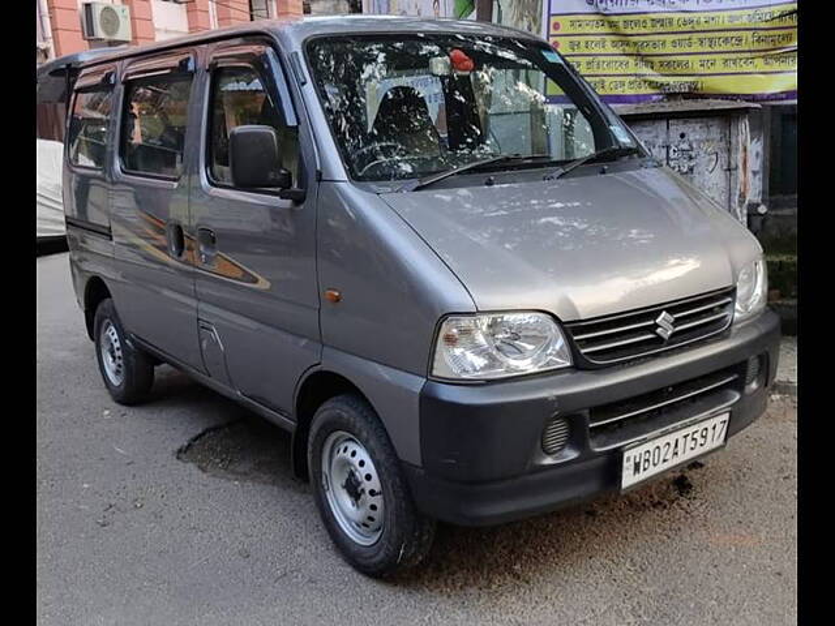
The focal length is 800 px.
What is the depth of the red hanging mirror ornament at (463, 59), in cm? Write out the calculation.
Opposite edges: (449, 61), (473, 61)
Actual span ≈ 11.0 cm
Apparent span = 473 − 449 = 24 px
Distance = focal length × actual span / apparent span = 800 × 11.0 / 24 = 366.7 cm
